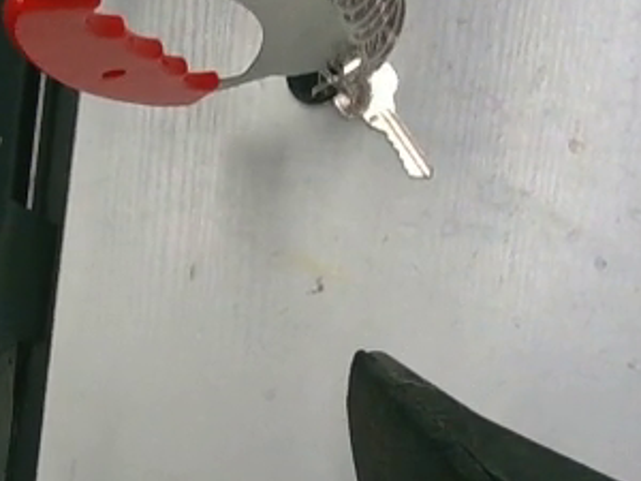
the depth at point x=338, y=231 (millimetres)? about 330 mm
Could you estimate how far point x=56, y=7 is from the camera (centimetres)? about 18.1 cm
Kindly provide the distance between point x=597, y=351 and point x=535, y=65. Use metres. about 0.107 m
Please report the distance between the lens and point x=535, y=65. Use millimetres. about 326 mm
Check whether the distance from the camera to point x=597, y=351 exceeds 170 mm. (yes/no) yes
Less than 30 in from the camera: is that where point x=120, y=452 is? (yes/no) yes
